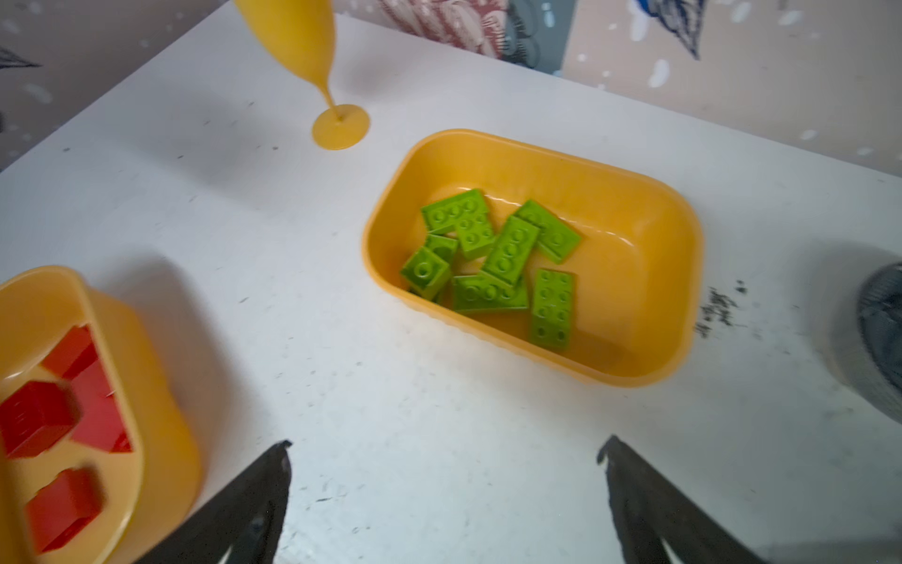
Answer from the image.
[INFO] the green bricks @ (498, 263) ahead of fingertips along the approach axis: 19.0 cm
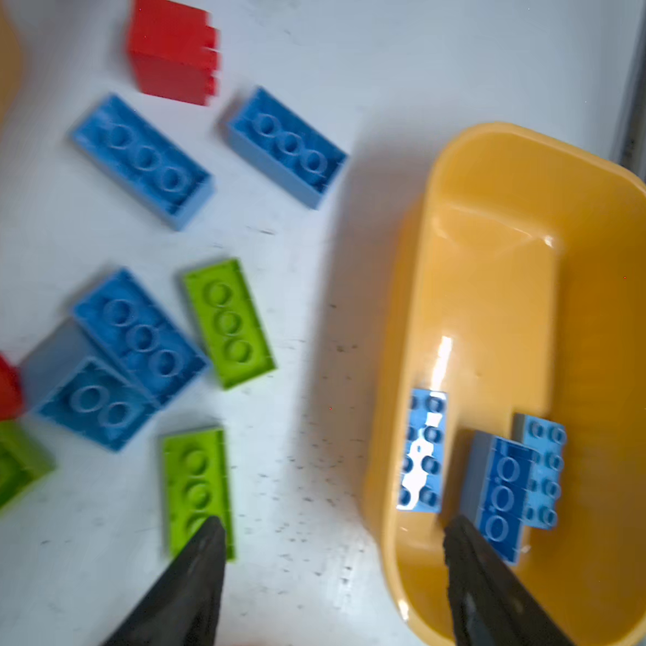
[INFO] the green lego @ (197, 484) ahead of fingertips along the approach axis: 7.5 cm
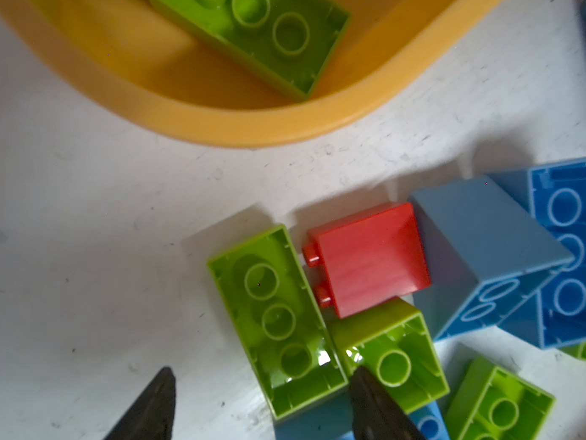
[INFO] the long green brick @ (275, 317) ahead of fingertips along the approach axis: 2.1 cm
